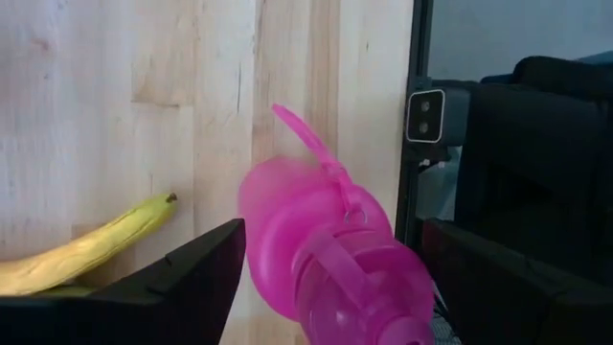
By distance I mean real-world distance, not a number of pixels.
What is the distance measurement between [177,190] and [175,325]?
0.666 ft

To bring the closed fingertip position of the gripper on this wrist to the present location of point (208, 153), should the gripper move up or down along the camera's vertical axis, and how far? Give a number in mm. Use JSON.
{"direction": "up", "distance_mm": 37}

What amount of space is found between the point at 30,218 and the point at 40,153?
48mm

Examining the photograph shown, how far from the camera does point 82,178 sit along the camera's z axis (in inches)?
8.99

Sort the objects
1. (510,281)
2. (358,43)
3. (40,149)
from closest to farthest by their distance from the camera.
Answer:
(510,281)
(40,149)
(358,43)

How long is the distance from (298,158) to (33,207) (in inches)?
7.88

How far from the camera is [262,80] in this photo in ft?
0.829

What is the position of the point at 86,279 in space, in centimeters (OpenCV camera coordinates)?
(-17.3, 8.0, 23.8)

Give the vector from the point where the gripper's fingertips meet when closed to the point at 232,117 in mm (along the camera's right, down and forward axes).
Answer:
(-72, -66, 141)

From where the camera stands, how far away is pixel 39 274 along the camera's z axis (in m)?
0.198

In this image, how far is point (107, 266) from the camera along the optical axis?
0.791ft

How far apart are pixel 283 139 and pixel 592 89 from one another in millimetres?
619

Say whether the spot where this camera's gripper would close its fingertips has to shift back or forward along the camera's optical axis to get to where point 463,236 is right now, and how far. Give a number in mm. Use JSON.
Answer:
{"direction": "back", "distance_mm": 21}

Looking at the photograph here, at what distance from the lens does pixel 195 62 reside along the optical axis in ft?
0.780

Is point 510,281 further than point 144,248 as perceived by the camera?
No

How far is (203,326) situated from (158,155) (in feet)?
0.644

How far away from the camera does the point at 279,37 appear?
0.251 meters

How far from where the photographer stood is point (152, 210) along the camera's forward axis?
8.68 inches

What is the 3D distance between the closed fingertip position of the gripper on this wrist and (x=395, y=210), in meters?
0.207

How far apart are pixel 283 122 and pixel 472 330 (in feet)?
0.690

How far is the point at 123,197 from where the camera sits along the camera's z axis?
0.779 ft

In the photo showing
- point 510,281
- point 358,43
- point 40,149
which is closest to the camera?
point 510,281

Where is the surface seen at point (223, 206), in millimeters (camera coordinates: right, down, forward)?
(-71, 26, 259)

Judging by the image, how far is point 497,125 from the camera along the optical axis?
2.038ft

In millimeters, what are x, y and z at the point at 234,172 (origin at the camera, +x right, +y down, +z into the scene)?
(-62, -3, 257)

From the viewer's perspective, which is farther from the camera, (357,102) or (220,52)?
(357,102)

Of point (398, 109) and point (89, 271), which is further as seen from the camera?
point (398, 109)
